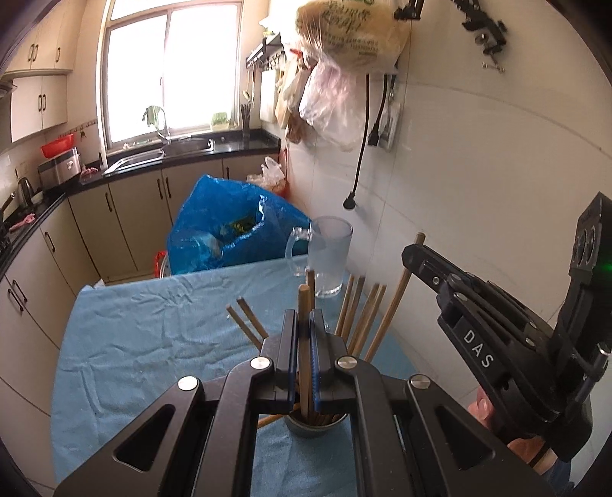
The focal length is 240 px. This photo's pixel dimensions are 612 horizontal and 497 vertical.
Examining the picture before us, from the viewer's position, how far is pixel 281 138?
4.055 ft

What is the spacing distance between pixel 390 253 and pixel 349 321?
36.9cm

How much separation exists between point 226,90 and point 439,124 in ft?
5.669

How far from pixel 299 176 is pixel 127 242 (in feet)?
3.925

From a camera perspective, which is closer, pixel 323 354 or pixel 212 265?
pixel 323 354

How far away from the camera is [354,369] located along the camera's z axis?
7.3 cm

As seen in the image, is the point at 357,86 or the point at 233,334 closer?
the point at 233,334

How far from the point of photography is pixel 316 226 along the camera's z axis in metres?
0.441

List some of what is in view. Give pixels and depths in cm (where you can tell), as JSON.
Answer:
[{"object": "white tiled wall", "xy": [477, 190], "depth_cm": 30.1}, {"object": "dangling plug", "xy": [350, 202], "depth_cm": 65.2}, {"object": "clear glass mug", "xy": [328, 260]}, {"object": "brown wooden chopstick", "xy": [305, 306], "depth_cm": 12.6}, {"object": "blue tablecloth", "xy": [152, 325], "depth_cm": 38.1}, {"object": "blue plastic bag", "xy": [229, 229], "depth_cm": 77.8}]

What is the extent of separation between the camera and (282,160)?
125.3cm

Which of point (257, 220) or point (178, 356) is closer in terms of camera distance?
point (178, 356)

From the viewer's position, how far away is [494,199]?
0.273 m

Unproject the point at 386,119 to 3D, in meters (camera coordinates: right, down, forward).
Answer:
(0.189, -0.312, 0.447)

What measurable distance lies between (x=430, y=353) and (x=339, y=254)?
0.324 meters

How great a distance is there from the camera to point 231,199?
72.3 centimetres

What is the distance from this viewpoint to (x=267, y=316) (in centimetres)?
43.7

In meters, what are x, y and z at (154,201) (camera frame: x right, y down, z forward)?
(-0.893, -0.325, 1.178)

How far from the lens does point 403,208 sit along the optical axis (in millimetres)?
490
